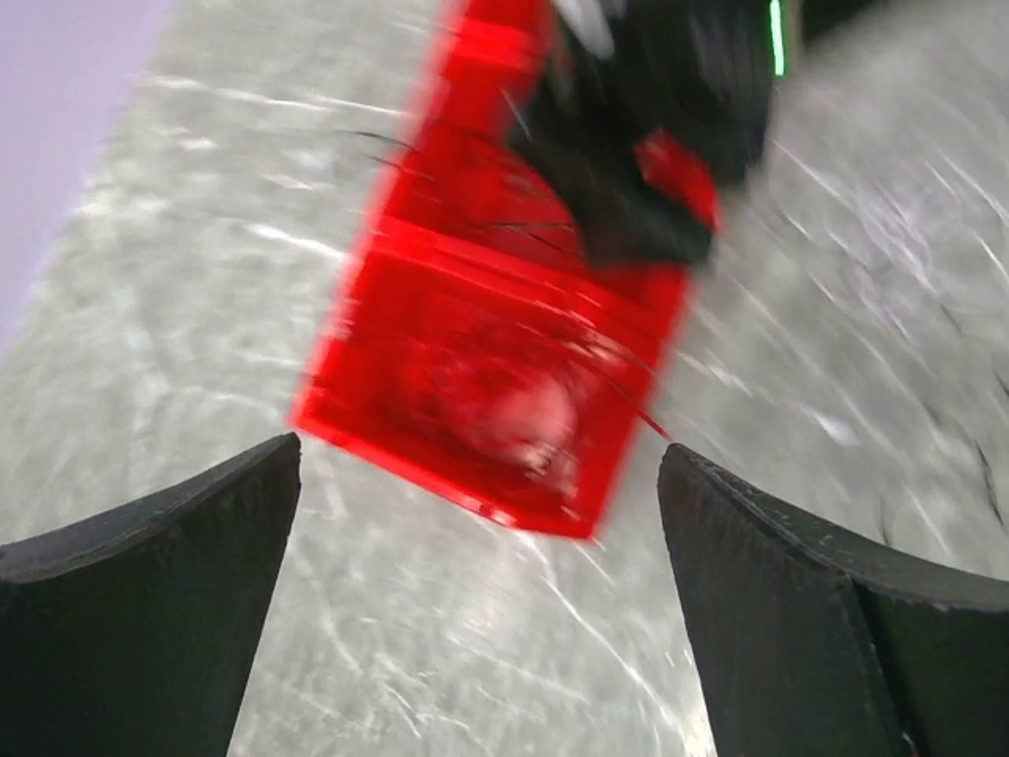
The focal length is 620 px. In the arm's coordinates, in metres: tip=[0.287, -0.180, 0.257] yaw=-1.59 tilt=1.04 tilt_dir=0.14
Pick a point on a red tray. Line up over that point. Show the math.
Red tray: at (453, 264)
Going straight down, the gripper lands at: (586, 463)
Error right in the image ≈ -0.065 m
Error up in the image ≈ 0.106 m
Image right, in the arm's axes = (cos(yaw), sin(yaw)) = (cos(-1.59), sin(-1.59)) = (-0.019, -1.000)
Image up, in the arm's axes = (-sin(yaw), cos(yaw)) = (1.000, -0.019)
Move = error right * image right + error up * image up = -0.065 * (-0.019, -1.000) + 0.106 * (1.000, -0.019) = (0.107, 0.063) m
New position = tip + move = (0.287, -0.180) + (0.107, 0.063) = (0.394, -0.117) m
Distance to move = sqrt(0.107^2 + 0.063^2) = 0.124 m
Already lined up (within 0.02 m)? 0.124 >= 0.02, so no
